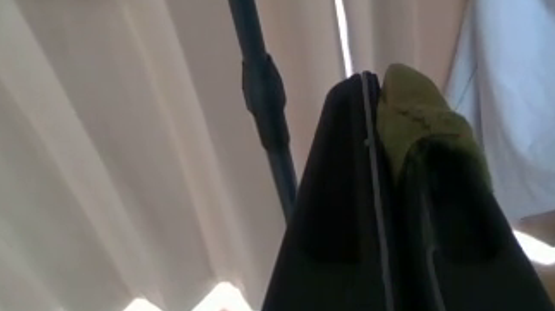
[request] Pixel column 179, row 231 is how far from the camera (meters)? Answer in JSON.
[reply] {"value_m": 1.12}
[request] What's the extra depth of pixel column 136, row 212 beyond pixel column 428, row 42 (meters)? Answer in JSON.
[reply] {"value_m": 0.25}
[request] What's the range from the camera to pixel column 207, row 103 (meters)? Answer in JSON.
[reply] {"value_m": 0.84}
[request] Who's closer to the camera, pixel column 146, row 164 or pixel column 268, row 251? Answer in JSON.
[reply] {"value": "pixel column 146, row 164"}
